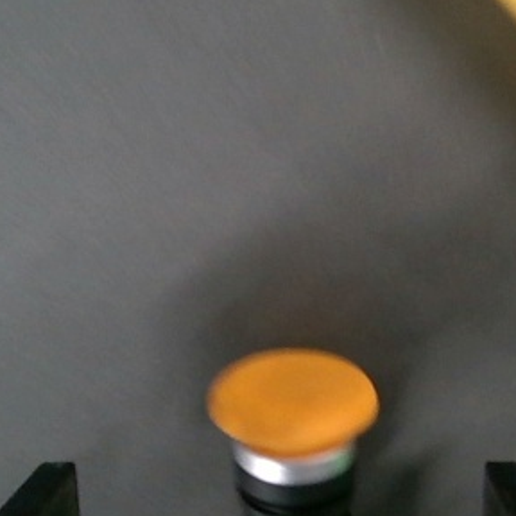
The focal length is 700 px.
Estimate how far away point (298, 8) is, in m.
0.158
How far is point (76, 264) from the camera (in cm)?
17.3
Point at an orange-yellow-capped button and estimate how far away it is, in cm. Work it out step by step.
Pixel: (291, 402)
Edge pixels: (208, 404), (377, 404)
Size in pixels = 377 − 208 = 169 px
Real size ≈ 4.0 cm
Depth = focal length × real size ÷ size in pixels = 700 × 4.0 ÷ 169 = 16.6 cm
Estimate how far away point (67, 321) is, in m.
0.177
